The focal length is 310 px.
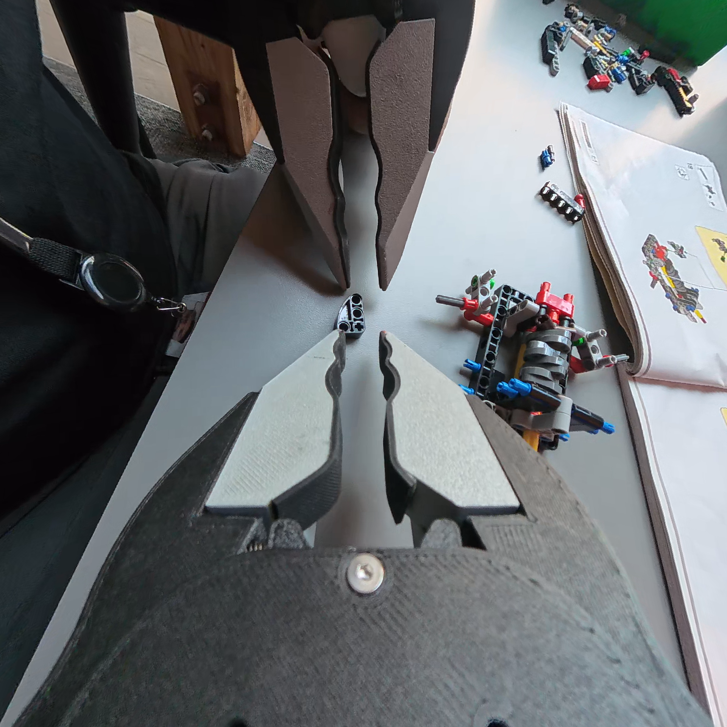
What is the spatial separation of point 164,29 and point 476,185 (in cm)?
100.2

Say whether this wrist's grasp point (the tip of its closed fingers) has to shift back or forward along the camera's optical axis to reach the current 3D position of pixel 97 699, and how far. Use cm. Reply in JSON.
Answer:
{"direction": "back", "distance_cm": 11.5}

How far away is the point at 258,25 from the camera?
0.388ft

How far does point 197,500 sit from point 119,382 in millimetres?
187

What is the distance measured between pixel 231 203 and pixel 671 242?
39.1 centimetres

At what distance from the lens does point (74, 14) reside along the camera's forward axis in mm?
231

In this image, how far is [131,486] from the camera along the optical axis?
12.3cm

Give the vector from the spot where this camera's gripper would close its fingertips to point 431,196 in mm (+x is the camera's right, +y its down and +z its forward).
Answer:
(47, -102, 59)

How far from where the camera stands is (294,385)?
98mm

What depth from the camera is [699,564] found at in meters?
0.173

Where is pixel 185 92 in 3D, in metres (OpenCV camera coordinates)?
(-0.495, -0.752, 0.848)

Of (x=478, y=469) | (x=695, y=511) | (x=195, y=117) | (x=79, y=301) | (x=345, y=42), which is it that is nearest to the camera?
(x=478, y=469)

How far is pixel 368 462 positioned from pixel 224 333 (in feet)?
0.310

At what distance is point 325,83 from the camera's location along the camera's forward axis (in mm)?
124

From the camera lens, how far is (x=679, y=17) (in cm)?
36.4

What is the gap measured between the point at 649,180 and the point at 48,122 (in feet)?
1.452

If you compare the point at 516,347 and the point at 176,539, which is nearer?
the point at 176,539

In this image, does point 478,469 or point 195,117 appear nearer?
point 478,469

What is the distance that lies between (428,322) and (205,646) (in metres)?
0.164

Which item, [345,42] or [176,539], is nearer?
[176,539]

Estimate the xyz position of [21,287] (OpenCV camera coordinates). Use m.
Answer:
(-0.151, -0.033, 0.134)

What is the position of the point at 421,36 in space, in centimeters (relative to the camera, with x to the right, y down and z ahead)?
(2.2, -12.2, 11.4)

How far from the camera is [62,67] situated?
93.6 cm

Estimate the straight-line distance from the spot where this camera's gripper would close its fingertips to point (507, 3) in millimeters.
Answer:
421

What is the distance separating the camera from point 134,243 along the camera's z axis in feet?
0.657

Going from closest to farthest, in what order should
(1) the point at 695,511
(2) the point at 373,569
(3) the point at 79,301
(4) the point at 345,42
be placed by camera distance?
1. (2) the point at 373,569
2. (4) the point at 345,42
3. (3) the point at 79,301
4. (1) the point at 695,511

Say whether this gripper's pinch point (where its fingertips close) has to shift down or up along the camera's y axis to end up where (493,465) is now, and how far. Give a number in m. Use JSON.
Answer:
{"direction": "down", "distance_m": 0.039}
